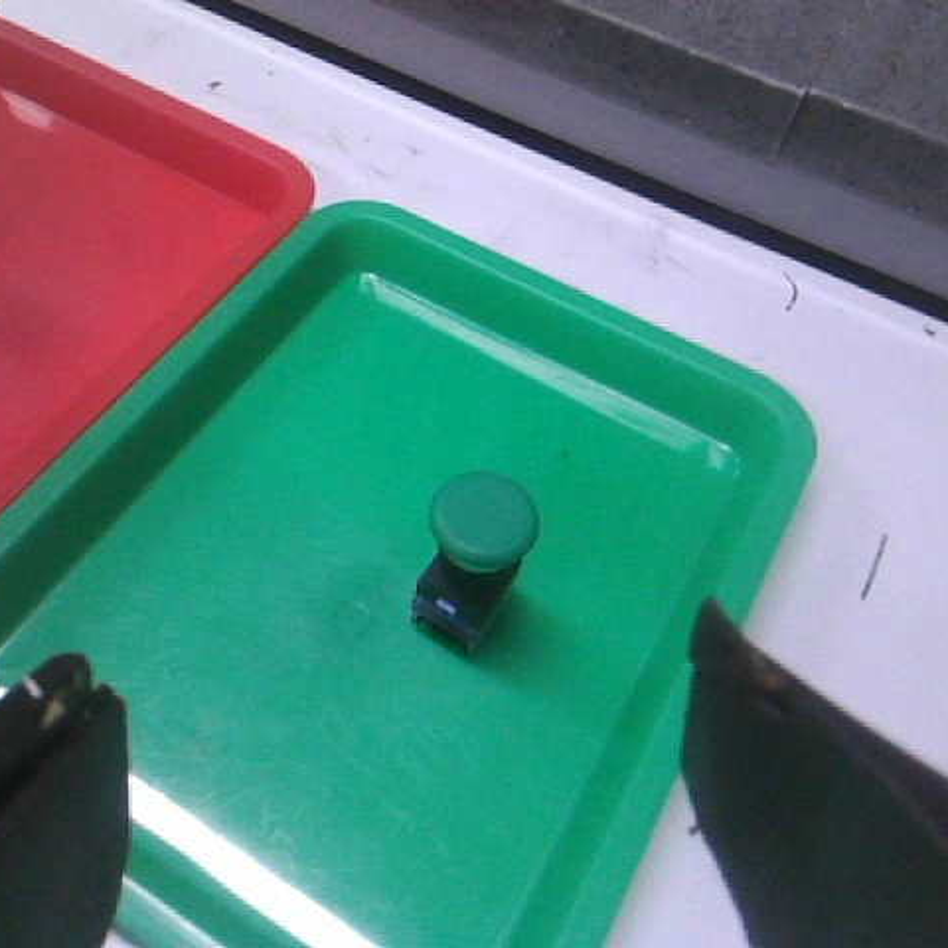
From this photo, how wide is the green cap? 1.4 in
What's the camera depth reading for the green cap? It's roughly 13.2 in from the lens.
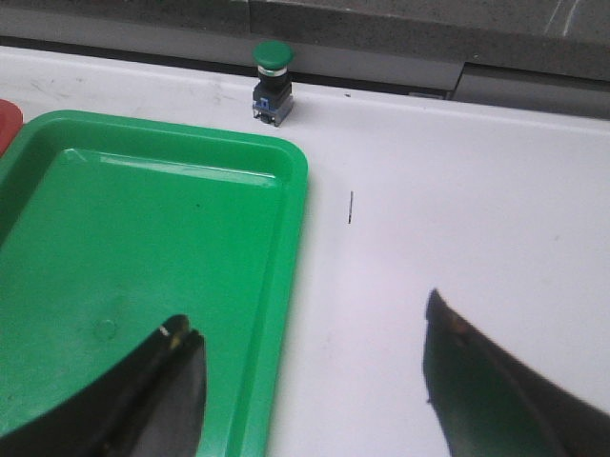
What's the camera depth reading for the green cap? It's roughly 17.3 in from the lens.
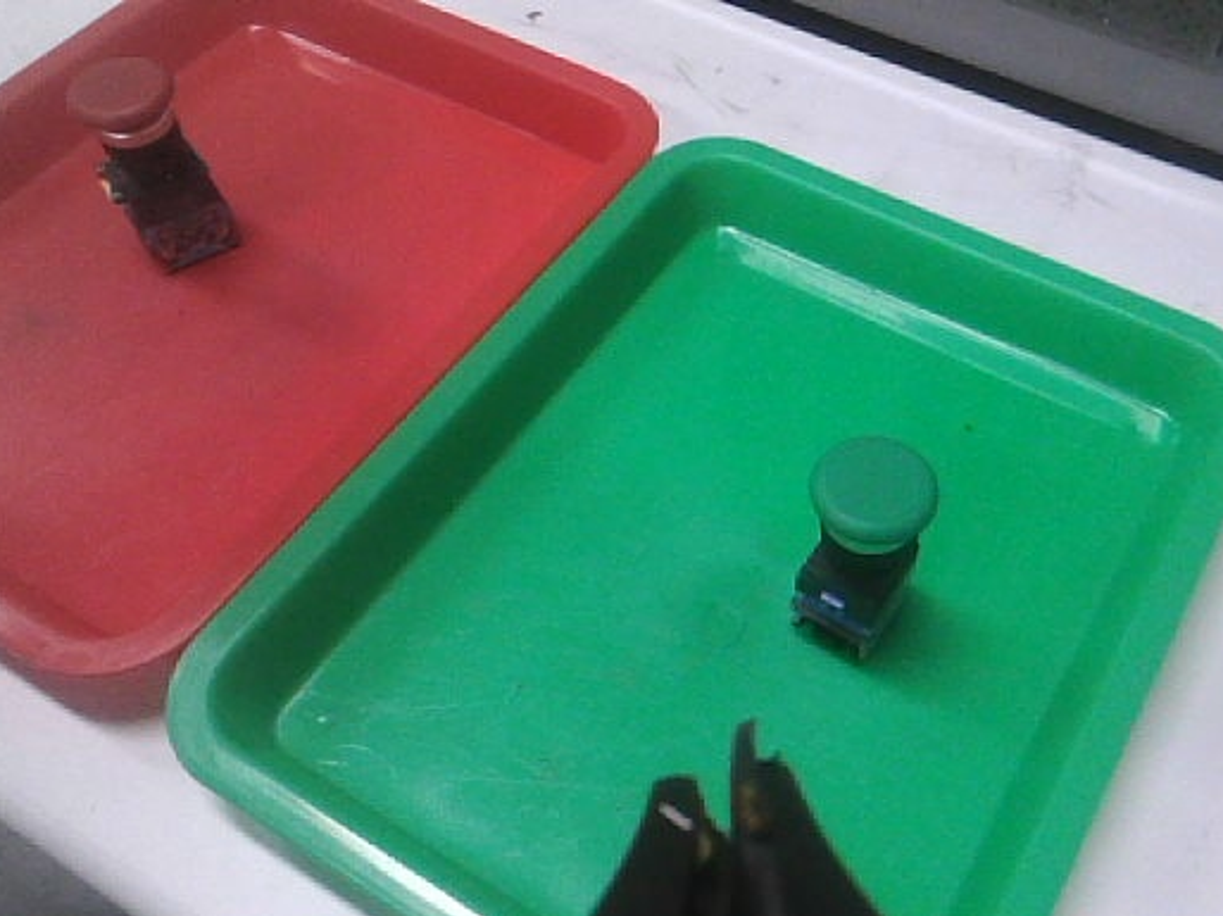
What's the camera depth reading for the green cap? It's roughly 13.5 in from the lens.
